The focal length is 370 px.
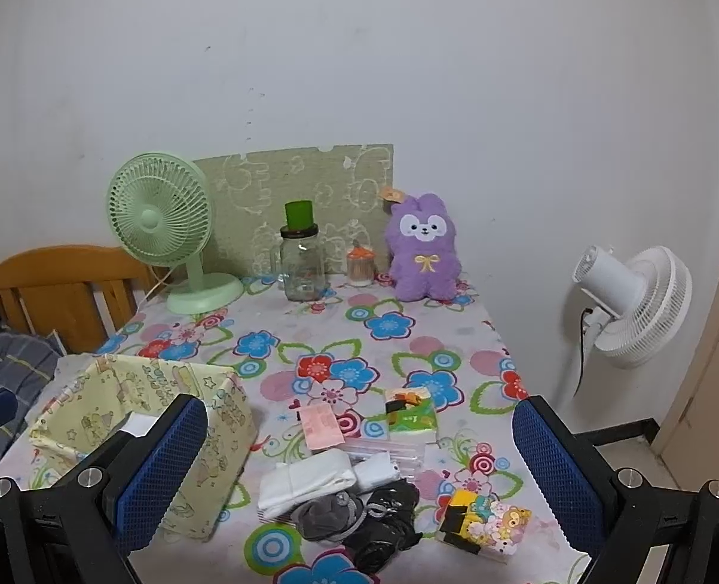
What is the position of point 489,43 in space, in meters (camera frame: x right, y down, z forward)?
(0.271, -0.516, 0.604)

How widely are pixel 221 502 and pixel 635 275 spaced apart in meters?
0.818

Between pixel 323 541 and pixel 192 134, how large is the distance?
0.789 meters

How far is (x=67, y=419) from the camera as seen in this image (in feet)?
0.950

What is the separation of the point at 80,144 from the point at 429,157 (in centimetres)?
87.6

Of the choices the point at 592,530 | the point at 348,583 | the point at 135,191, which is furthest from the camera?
the point at 135,191

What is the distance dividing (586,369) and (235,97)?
1178mm

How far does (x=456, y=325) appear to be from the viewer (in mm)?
593

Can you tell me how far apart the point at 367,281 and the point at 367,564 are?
583 mm

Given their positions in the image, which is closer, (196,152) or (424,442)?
(424,442)

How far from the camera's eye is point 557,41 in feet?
1.910

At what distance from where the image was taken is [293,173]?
0.741 meters

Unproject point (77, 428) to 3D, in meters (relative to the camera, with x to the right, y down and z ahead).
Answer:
(-0.313, 0.152, 0.300)

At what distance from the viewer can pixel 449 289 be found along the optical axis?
67.2cm

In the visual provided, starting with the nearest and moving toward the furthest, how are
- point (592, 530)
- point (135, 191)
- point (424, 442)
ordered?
point (592, 530) < point (424, 442) < point (135, 191)

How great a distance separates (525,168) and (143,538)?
0.835m

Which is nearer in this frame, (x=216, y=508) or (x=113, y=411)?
(x=216, y=508)

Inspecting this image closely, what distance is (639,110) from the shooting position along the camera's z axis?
2.042ft

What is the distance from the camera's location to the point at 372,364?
1.669 feet

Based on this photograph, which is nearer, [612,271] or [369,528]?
[369,528]

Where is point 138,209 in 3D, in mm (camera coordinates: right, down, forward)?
(-376, -141, 537)

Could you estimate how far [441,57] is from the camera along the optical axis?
2.050ft

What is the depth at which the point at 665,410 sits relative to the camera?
3.306ft
